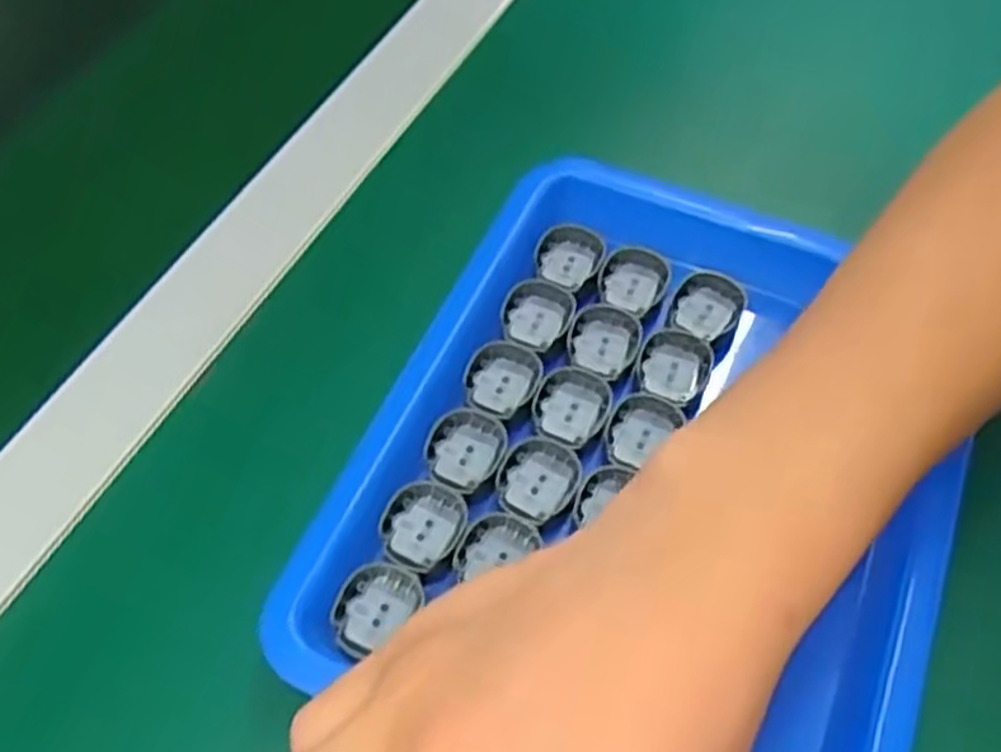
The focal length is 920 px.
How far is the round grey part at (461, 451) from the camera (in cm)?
30.2
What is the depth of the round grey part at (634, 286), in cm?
34.1
